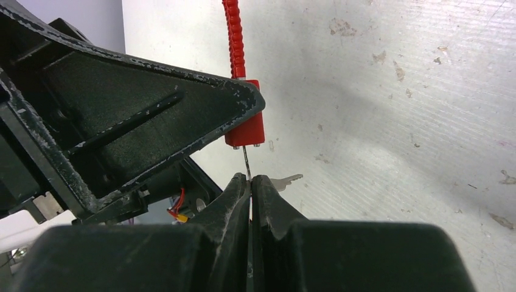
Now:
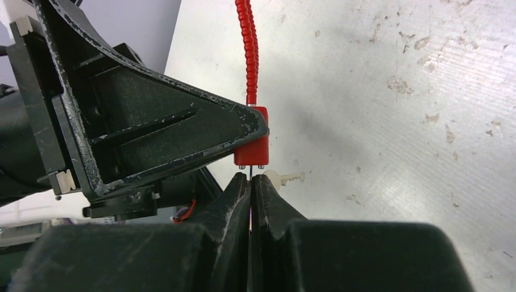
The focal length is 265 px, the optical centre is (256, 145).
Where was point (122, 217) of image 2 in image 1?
[112, 222]
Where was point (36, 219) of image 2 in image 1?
[28, 242]
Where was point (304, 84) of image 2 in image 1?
[252, 48]
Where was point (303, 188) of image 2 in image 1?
[274, 157]
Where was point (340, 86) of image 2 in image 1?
[286, 42]
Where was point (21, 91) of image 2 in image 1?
out of view
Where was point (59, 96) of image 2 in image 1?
moved
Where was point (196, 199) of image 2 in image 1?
[184, 188]
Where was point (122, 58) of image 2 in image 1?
moved
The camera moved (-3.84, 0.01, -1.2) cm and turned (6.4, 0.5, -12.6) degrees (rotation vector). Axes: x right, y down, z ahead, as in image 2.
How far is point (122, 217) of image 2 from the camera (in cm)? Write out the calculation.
Same point in image 1: (112, 222)
Lens distortion: small
Without the rotation = (112, 222) rotated by (-6.4, -0.5, 12.6) degrees = (87, 220)
Disparity in x = 87 − 122 = -35 px
Pixels from centre = 87 − 256 = -169 px
Depth = (focal length × move right − pixels from centre × move ahead) ÷ disparity = (265 × (-3.84) − (-169) × (-1.2)) ÷ (-35) = (-1017.6 − 202.8) ÷ (-35) = -1220.4 ÷ (-35) = 34.9 cm
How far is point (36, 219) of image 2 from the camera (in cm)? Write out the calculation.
Same point in image 1: (28, 242)
Lens distortion: small
Without the rotation = (28, 242) rotated by (-6.4, -0.5, 12.6) degrees = (-5, 222)
Disparity in x = -5 − 36 = -41 px
Pixels from centre = -5 − 256 = -261 px
Depth = (focal length × move right − pixels from centre × move ahead) ÷ disparity = (265 × (-3.84) − (-261) × (-1.2)) ÷ (-41) = (-1017.6 − 313.2) ÷ (-41) = -1330.8 ÷ (-41) = 32.5 cm
